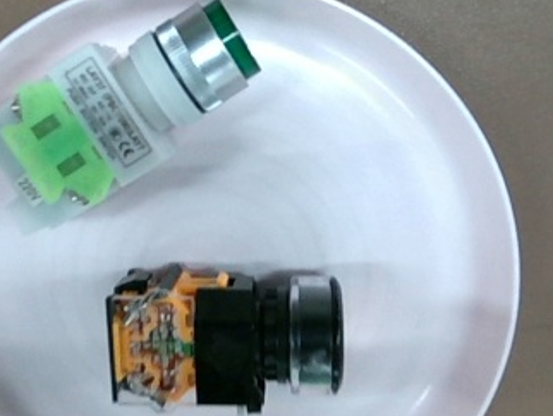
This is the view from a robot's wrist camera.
which is narrower irl: the component at (200, 337) or the plate at (347, 169)? Return JSON.

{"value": "component"}

In the picture, would the component at (200, 337) be moved right or left to get to the plate at (347, 169)? Return JSON.

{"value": "right"}

Which direction on screen, down or up, brings the plate at (347, 169) to the component at (200, 337)? Return JSON.

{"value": "down"}

